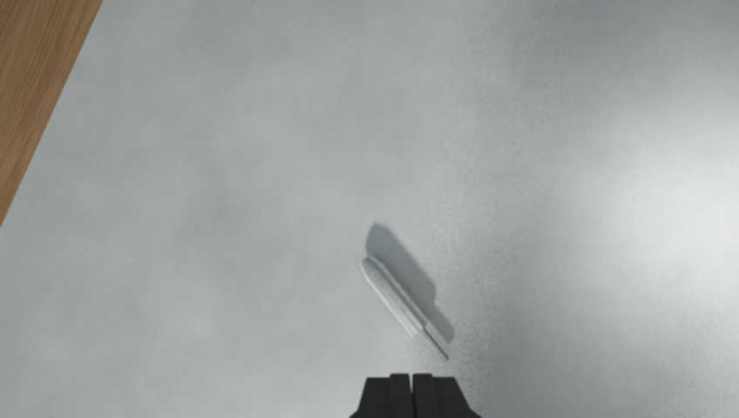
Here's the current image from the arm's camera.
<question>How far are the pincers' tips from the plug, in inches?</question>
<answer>4.0</answer>
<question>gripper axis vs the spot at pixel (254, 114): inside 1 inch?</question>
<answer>No</answer>
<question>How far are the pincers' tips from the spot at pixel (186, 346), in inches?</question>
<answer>6.9</answer>
